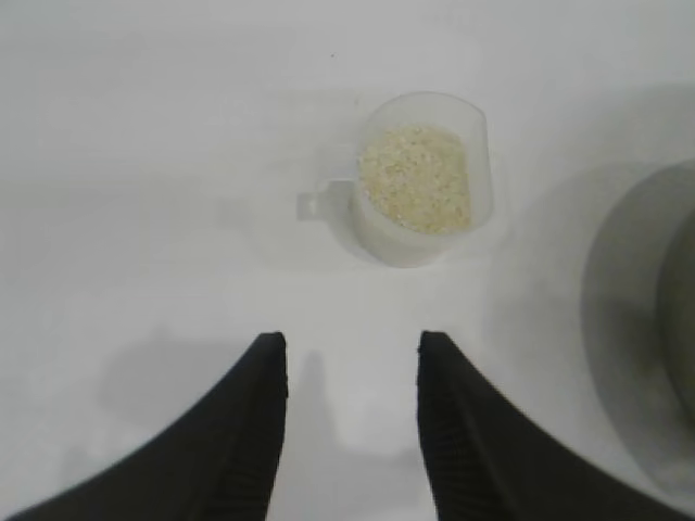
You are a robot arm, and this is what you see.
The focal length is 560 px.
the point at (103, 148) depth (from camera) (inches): 12.2
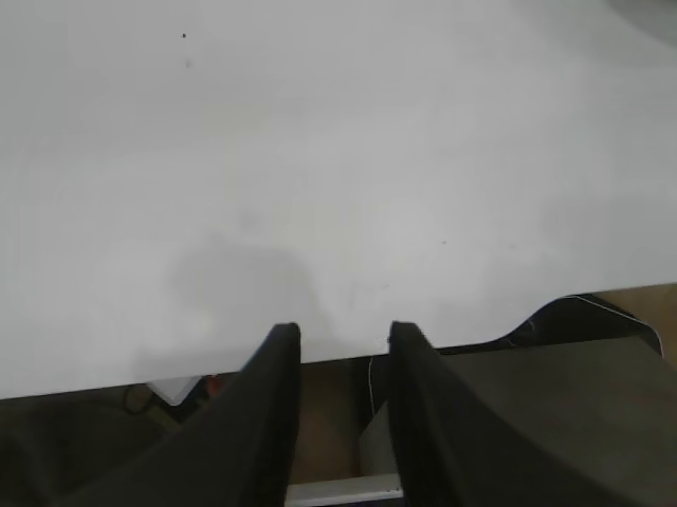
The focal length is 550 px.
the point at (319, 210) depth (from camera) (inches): 13.3
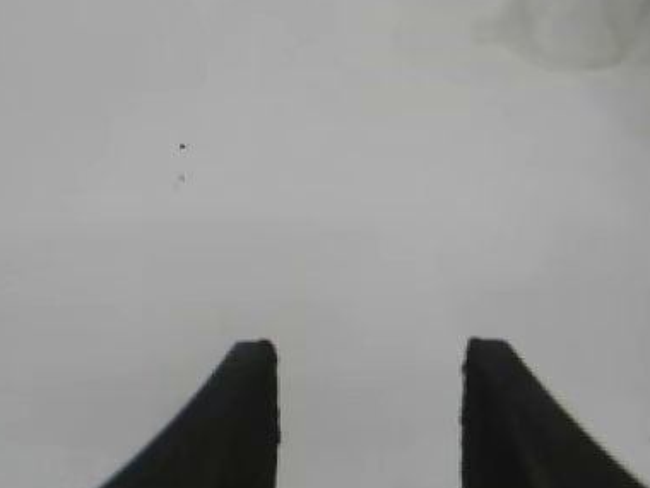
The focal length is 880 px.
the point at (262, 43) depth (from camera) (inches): 18.2
